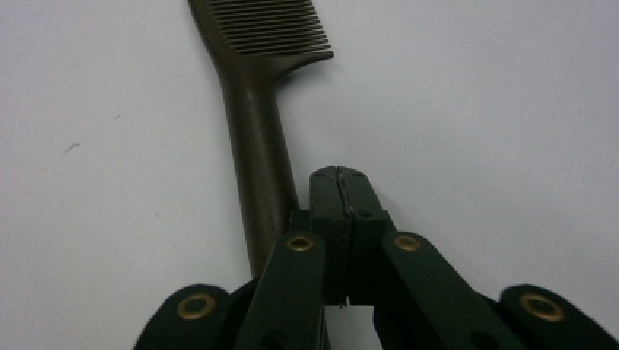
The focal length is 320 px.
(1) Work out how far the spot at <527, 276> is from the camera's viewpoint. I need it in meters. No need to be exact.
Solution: 0.11
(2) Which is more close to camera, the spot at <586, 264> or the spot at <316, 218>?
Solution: spot at <316, 218>
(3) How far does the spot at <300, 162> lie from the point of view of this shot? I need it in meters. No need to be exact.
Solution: 0.12
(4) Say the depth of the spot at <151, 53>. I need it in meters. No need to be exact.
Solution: 0.13
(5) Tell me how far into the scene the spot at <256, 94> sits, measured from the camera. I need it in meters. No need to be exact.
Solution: 0.11
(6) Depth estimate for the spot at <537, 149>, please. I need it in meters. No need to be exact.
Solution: 0.13
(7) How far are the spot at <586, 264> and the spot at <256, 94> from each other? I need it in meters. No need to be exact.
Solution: 0.14
